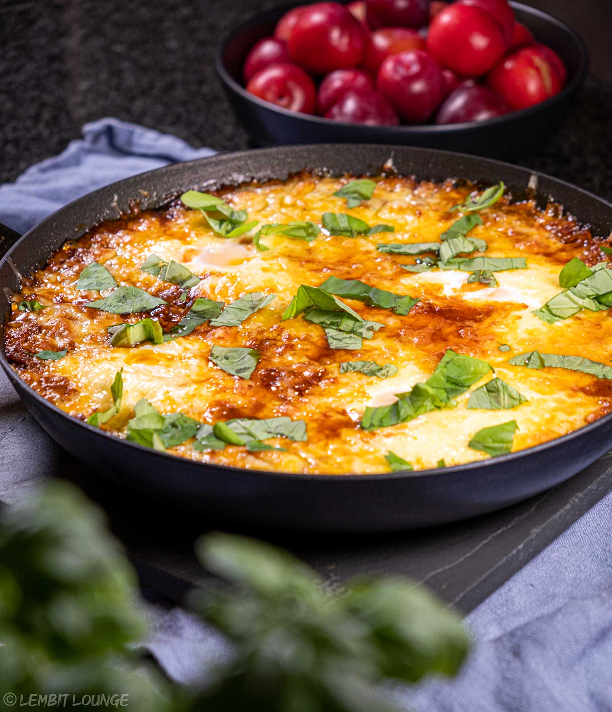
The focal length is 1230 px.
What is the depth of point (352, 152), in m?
0.62
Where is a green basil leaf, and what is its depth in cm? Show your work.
Position in the image: (369, 295)
Edge pixels: (322, 283), (412, 306)
Size in the image = sqrt((412 - 322)^2 + (306 - 283)^2) = 93 px
Actual size ≈ 3.9 cm
Distance from the camera = focal length * actual size / size in the image = 1230 * 3.9 / 93 = 51.6 cm
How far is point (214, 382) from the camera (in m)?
0.47
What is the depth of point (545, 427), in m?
0.45
